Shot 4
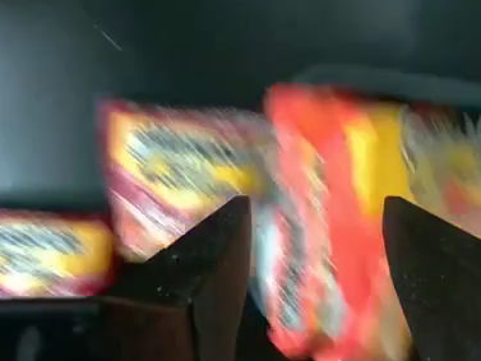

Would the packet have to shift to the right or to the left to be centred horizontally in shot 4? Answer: right
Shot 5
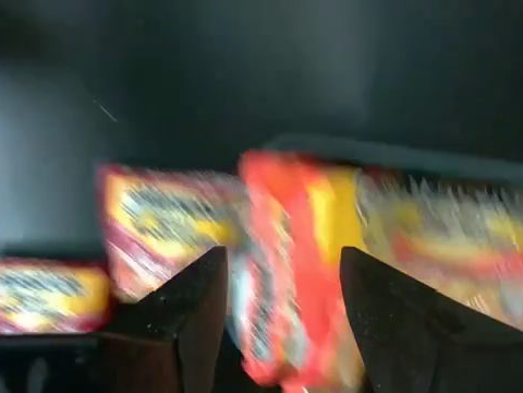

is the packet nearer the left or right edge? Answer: left
